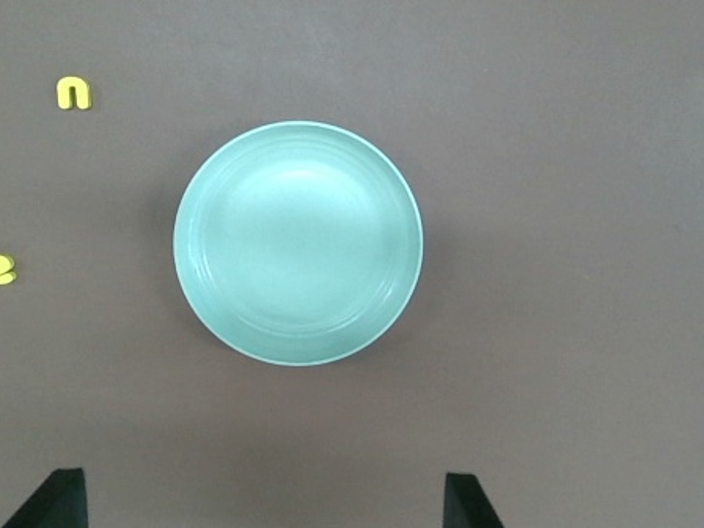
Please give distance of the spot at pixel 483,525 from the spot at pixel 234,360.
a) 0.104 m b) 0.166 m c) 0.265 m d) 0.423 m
d
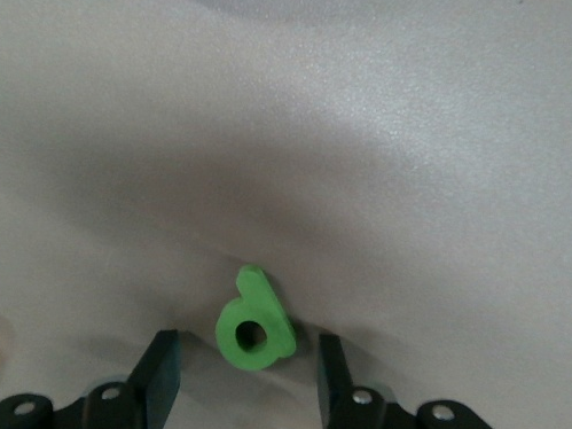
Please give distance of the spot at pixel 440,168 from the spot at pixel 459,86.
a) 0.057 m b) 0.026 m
b
